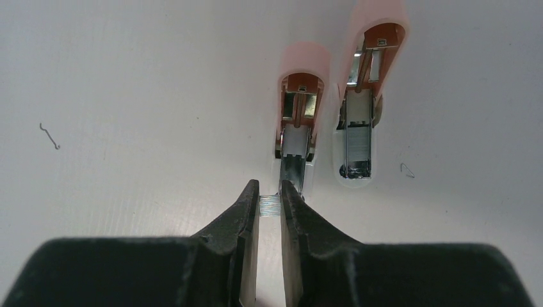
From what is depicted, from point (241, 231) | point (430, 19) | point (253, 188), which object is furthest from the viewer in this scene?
point (430, 19)

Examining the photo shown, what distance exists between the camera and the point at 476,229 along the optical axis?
183mm

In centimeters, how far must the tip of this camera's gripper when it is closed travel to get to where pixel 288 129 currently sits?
3.4

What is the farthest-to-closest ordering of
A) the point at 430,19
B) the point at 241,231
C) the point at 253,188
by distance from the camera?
the point at 430,19
the point at 253,188
the point at 241,231

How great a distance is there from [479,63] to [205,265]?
0.200 meters

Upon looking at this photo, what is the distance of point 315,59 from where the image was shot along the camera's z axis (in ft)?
0.351

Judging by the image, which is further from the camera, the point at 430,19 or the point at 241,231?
the point at 430,19

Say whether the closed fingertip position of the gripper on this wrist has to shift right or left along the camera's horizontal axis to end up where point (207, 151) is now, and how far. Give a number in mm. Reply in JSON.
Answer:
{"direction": "left", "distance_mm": 43}

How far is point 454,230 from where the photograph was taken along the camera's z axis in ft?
0.603

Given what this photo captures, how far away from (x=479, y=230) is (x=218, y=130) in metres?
0.187

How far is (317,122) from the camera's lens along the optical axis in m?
0.155

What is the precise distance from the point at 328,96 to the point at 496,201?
0.131 meters

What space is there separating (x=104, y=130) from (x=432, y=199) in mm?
229

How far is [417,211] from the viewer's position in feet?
0.602

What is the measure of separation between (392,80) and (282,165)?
0.088 m

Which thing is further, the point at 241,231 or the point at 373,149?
the point at 373,149

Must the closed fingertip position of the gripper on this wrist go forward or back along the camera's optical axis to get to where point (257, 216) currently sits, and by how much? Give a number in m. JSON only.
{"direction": "back", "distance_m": 0.041}

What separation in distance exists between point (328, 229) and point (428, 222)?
135mm

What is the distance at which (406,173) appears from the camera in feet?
0.592

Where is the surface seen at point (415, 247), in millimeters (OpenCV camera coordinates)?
(18, 12, 34)

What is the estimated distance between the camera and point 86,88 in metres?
0.187

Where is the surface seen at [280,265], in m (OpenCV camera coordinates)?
(0.004, 0.080, 0.196)

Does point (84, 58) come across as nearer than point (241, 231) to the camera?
No

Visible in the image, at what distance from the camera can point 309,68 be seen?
105mm

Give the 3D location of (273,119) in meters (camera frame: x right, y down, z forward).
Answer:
(0.000, -0.022, 0.181)

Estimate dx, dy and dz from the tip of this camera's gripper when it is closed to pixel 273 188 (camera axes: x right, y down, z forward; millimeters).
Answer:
(1, 6, 39)

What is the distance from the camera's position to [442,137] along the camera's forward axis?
0.575 ft
